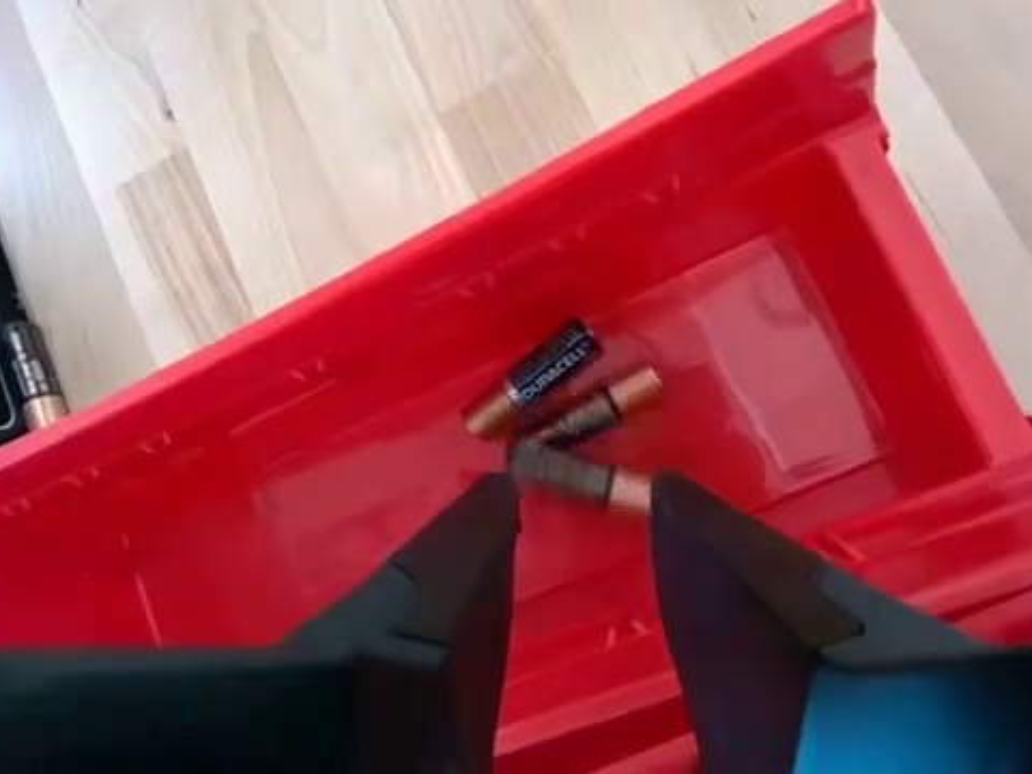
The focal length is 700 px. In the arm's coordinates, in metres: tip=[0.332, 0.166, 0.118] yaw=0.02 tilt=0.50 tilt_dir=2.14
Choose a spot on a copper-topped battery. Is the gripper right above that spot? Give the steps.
Copper-topped battery: at (603, 407)
Where the gripper would land: (659, 467)
Error right in the picture ≈ -0.017 m
Error up in the picture ≈ 0.019 m
Picture right, in the arm's axes = (cos(yaw), sin(yaw)) = (cos(0.02), sin(0.02)) = (1.000, 0.020)
Picture up, in the arm's axes = (-sin(yaw), cos(yaw)) = (-0.020, 1.000)
Move = error right × picture right + error up × picture up = -0.017 × (1.000, 0.020) + 0.019 × (-0.020, 1.000) = (-0.017, 0.019) m
Target = tip + move = (0.332, 0.166) + (-0.017, 0.019) = (0.315, 0.185) m
Length of the move = √((-0.017)² + 0.019²) = 0.025 m
Lined up (within 0.02 m)? 0.025 ≥ 0.02, so no
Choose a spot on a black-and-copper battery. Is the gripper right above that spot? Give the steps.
Black-and-copper battery: at (570, 351)
Where the gripper would land: (659, 467)
Error right in the picture ≈ -0.025 m
Error up in the picture ≈ 0.037 m
Picture right, in the arm's axes = (cos(yaw), sin(yaw)) = (cos(0.02), sin(0.02)) = (1.000, 0.020)
Picture up, in the arm's axes = (-sin(yaw), cos(yaw)) = (-0.020, 1.000)
Move = error right × picture right + error up × picture up = -0.025 × (1.000, 0.020) + 0.037 × (-0.020, 1.000) = (-0.026, 0.036) m
Target = tip + move = (0.332, 0.166) + (-0.026, 0.036) = (0.306, 0.202) m
Length of the move = √((-0.026)² + 0.036²) = 0.044 m
Lined up (within 0.02 m)? 0.044 ≥ 0.02, so no
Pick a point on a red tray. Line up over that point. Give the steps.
Red tray: at (173, 523)
Where the gripper would land: (659, 467)
Error right in the picture ≈ -0.174 m
Error up in the picture ≈ -0.023 m
Picture right, in the arm's axes = (cos(yaw), sin(yaw)) = (cos(0.02), sin(0.02)) = (1.000, 0.020)
Picture up, in the arm's axes = (-sin(yaw), cos(yaw)) = (-0.020, 1.000)
Move = error right × picture right + error up × picture up = -0.174 × (1.000, 0.020) + (-0.023) × (-0.020, 1.000) = (-0.174, -0.026) m
Target = tip + move = (0.332, 0.166) + (-0.174, -0.026) = (0.158, 0.140) m
Length of the move = √((-0.174)² + (-0.026)²) = 0.176 m
Already lined up (within 0.02 m)? 0.176 ≥ 0.02, so no
